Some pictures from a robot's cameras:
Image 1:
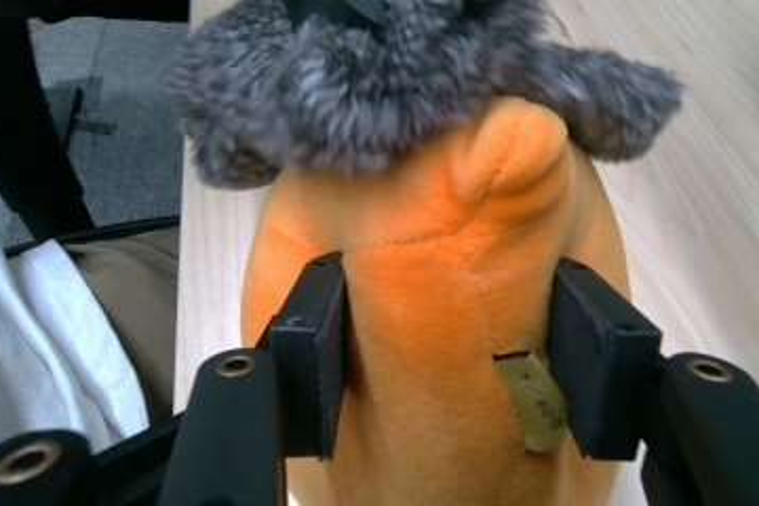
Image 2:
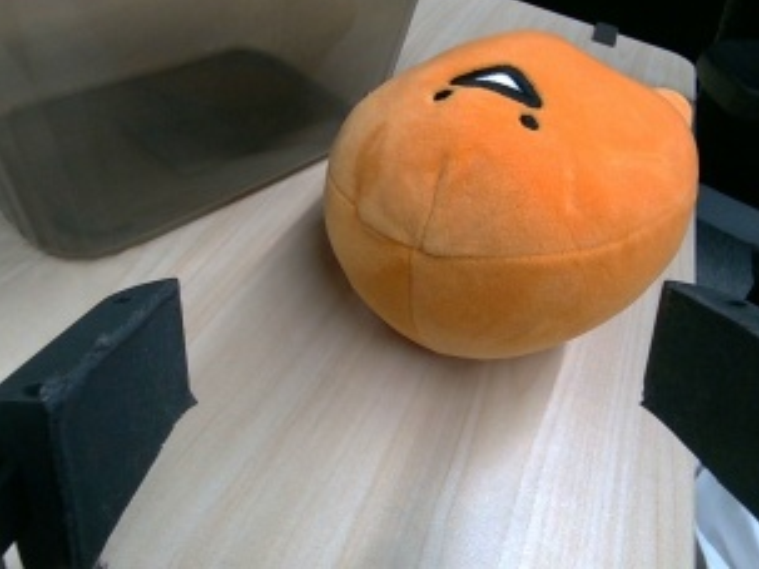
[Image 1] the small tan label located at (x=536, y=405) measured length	19 mm
